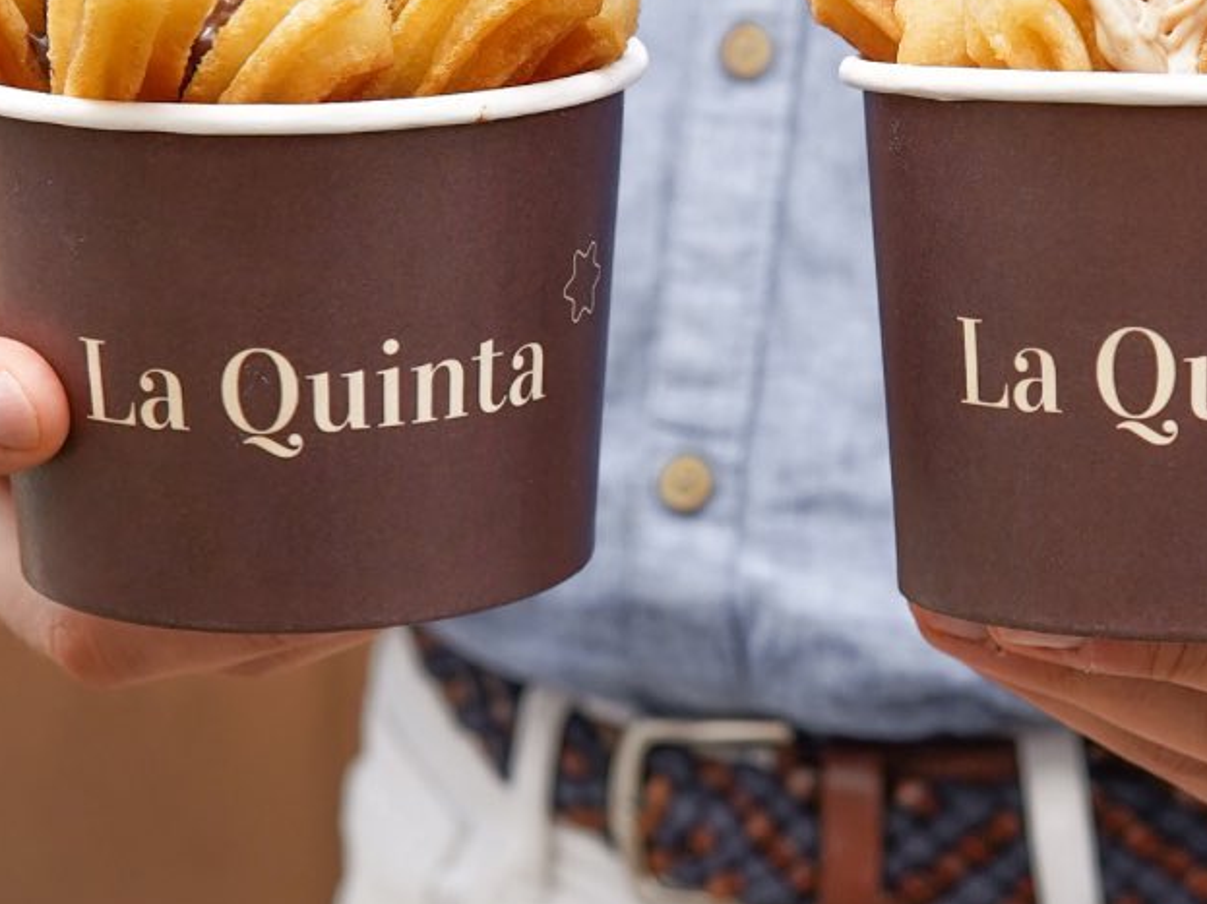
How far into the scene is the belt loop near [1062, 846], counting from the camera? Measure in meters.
0.794
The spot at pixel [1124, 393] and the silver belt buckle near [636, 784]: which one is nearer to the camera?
spot at pixel [1124, 393]
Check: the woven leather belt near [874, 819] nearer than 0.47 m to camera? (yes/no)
No.
